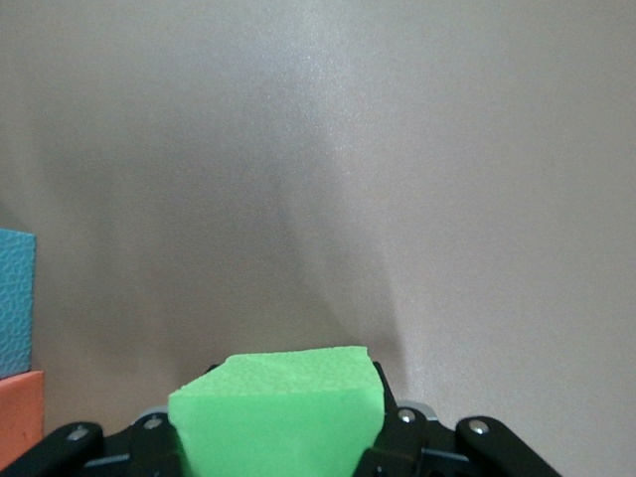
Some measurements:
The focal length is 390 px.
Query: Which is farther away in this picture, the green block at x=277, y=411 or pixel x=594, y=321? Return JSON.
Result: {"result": "pixel x=594, y=321"}
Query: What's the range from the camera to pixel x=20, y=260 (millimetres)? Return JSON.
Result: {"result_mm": 163}
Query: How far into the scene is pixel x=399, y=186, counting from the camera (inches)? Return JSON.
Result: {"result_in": 7.0}
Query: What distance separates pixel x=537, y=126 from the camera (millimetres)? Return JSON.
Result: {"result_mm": 184}
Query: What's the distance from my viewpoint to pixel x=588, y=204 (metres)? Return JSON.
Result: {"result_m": 0.180}
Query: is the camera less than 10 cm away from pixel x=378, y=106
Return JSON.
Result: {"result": false}
